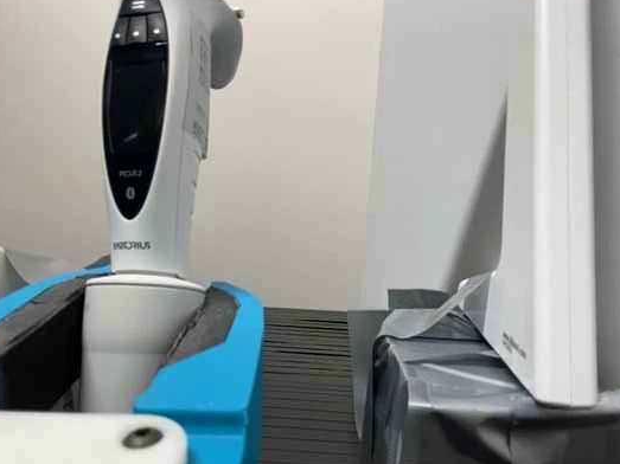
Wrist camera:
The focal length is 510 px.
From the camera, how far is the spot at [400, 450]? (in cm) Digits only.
18.2
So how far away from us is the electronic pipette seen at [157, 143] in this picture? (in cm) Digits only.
12.1
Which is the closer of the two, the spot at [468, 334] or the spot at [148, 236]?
spot at [148, 236]
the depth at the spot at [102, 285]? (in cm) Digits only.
11.5
